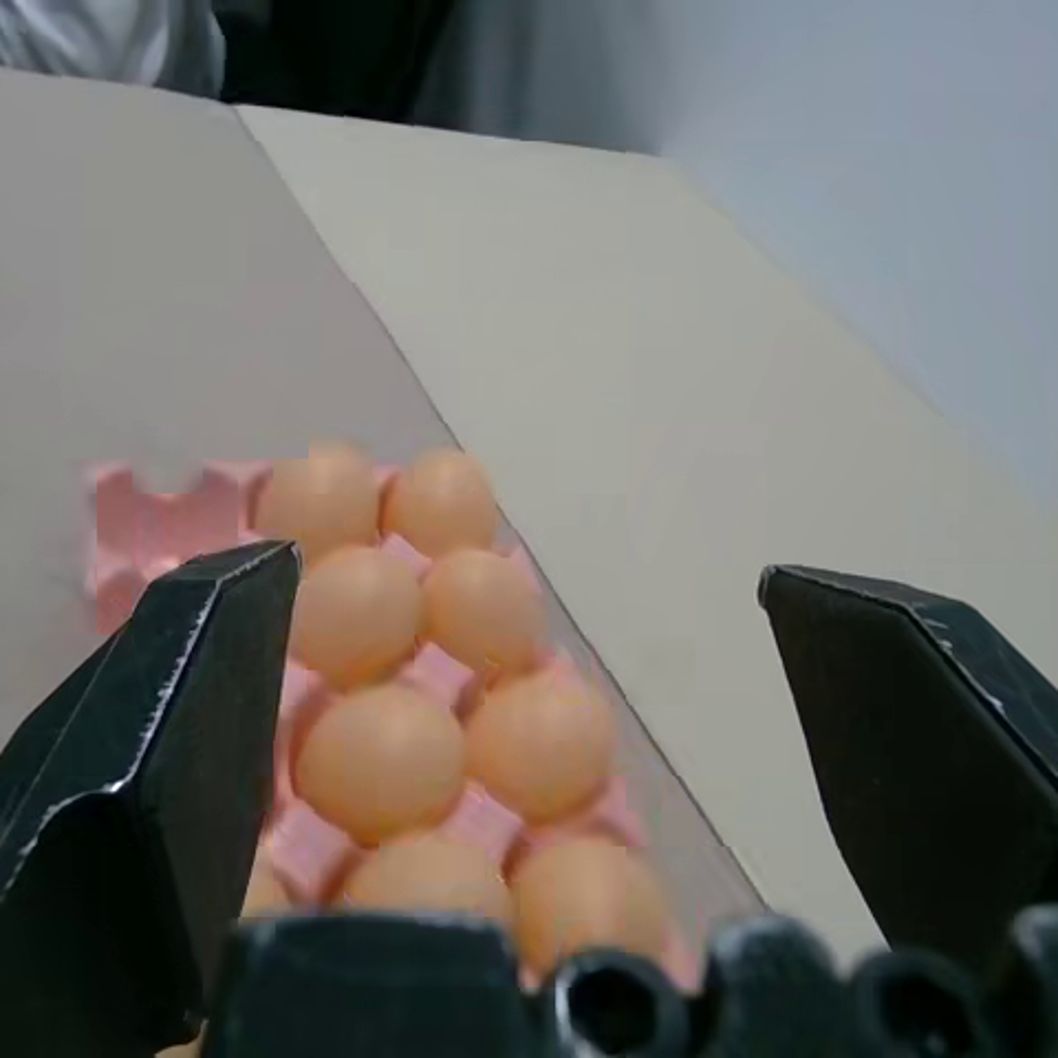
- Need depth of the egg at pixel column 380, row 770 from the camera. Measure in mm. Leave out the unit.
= 209
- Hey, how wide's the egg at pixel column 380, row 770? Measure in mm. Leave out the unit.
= 40
